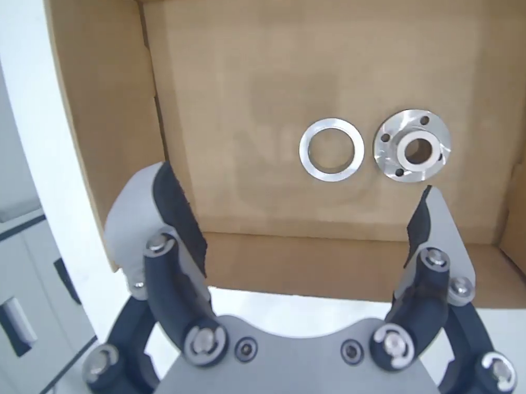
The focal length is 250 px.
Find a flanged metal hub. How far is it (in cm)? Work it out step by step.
Location: (413, 146)
Endpoints: (373, 145), (451, 145)
Apparent span = 451 - 373 = 78 px
Physical span ≈ 5.7 cm
Distance from the camera = focal length × physical span / apparent span = 250 × 5.7 / 78 = 18.3 cm
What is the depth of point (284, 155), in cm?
21.0
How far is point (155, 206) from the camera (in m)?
0.081
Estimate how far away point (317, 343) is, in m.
0.059
